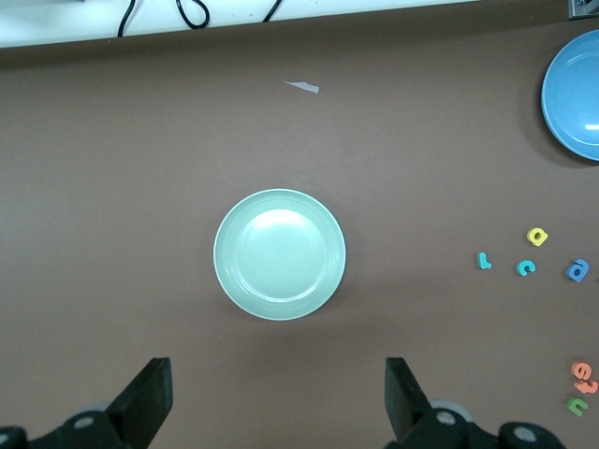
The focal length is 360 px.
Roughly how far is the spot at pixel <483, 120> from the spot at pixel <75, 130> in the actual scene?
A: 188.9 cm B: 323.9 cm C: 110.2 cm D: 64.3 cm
D
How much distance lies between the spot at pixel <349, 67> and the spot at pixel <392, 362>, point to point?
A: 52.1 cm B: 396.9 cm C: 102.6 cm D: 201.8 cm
A
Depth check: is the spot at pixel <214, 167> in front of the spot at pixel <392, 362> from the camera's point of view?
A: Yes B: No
B
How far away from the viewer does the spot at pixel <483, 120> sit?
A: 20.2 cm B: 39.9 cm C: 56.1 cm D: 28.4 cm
C
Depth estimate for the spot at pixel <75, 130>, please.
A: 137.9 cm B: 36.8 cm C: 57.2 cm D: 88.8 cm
C
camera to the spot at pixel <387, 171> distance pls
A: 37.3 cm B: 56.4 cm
B
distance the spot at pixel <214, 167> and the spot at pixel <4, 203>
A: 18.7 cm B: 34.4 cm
B
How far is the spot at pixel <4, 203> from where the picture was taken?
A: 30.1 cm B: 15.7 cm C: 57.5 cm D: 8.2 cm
C
